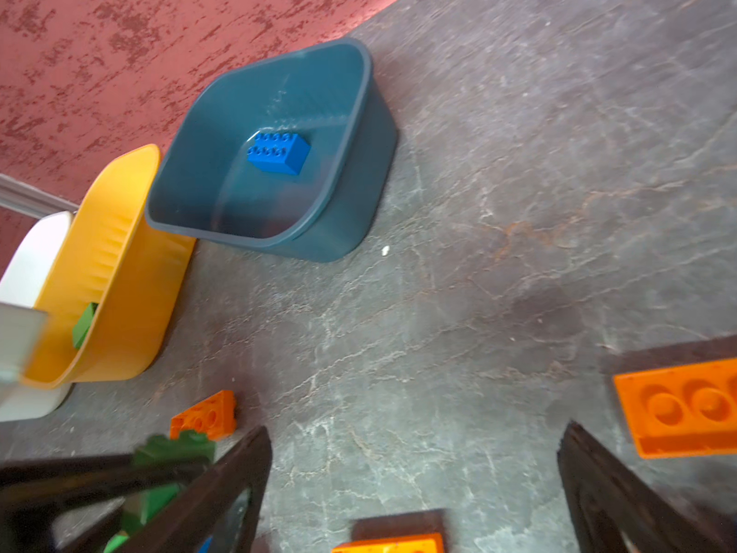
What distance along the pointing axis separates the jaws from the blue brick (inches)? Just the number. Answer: 10.2
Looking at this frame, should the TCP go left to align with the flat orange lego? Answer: no
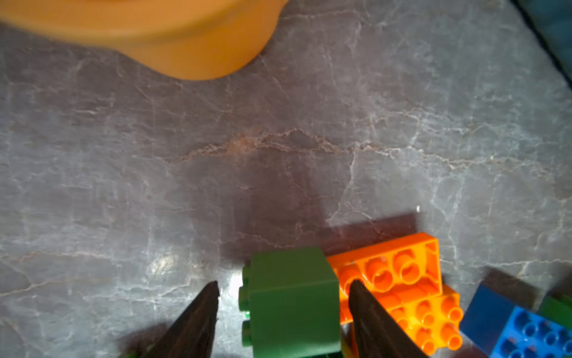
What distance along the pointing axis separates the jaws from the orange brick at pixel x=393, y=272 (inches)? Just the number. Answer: 0.6
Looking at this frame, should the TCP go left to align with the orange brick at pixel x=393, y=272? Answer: no
